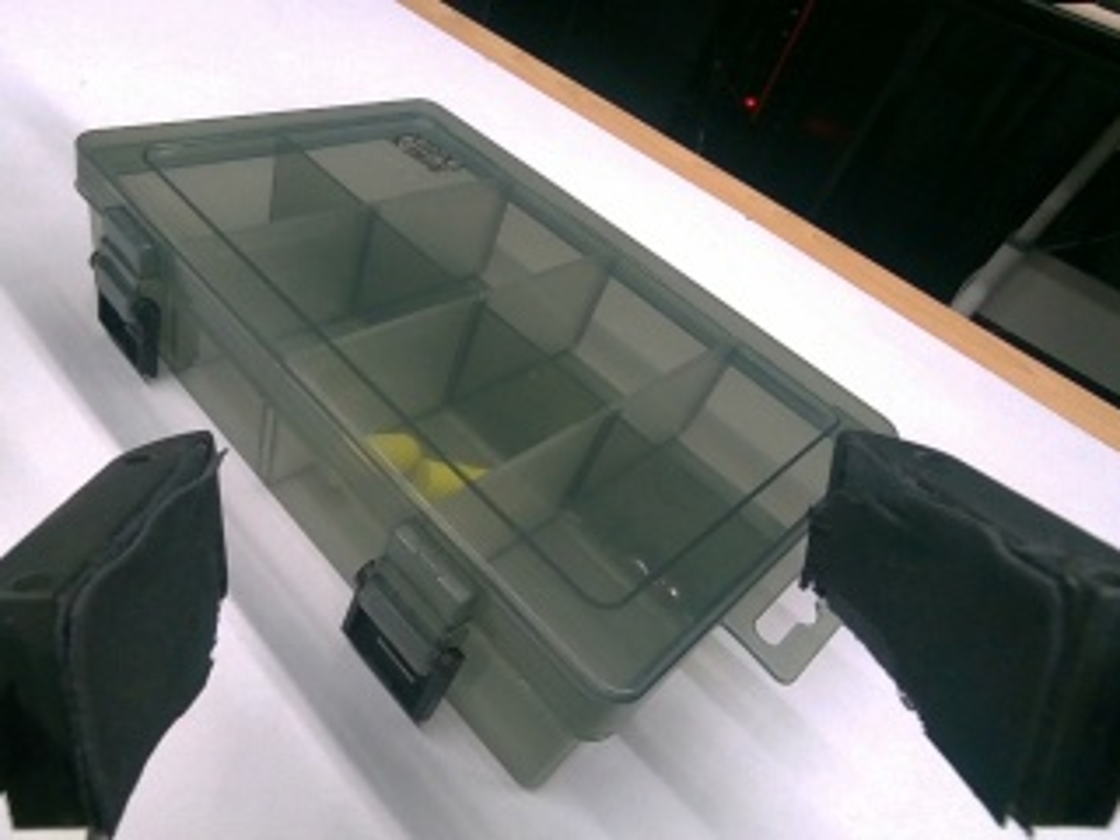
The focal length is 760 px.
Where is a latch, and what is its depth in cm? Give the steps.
Location: (414, 596)
Opposite edges: (364, 567), (461, 664)
Size in pixels = sqrt((461 - 364)^2 + (664 - 567)^2) = 137 px
Physical size ≈ 2.6 cm
Distance from the camera = focal length * physical size / size in pixels = 760 * 2.6 / 137 = 14.4 cm
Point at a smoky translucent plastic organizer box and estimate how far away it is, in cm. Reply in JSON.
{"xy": [411, 267], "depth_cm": 22.0}
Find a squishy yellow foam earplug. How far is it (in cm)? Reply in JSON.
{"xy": [397, 446], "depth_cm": 15.2}
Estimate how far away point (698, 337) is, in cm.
23.0
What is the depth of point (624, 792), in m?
0.160
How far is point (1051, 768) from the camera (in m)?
0.065
